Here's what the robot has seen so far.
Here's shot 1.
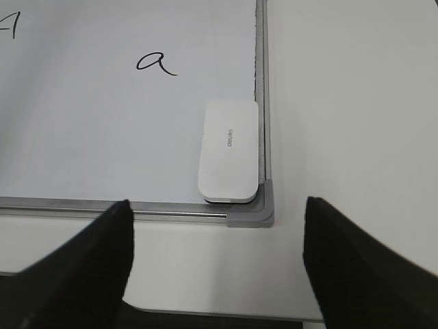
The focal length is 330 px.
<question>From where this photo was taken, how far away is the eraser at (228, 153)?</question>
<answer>36 cm</answer>
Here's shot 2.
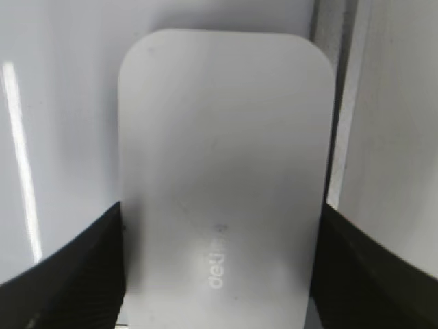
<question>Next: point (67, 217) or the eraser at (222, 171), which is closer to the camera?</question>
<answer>the eraser at (222, 171)</answer>
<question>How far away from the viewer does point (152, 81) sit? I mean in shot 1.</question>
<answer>46 cm</answer>
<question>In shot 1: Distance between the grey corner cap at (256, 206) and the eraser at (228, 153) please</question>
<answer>6 cm</answer>
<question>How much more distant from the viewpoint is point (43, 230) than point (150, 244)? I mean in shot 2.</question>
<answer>5 cm</answer>
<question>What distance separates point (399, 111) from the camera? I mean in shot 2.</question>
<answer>13 cm</answer>
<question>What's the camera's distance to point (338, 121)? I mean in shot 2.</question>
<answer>13 cm</answer>
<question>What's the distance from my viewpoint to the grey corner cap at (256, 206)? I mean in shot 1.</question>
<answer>33 cm</answer>
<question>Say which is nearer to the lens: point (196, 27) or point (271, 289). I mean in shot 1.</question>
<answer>point (271, 289)</answer>
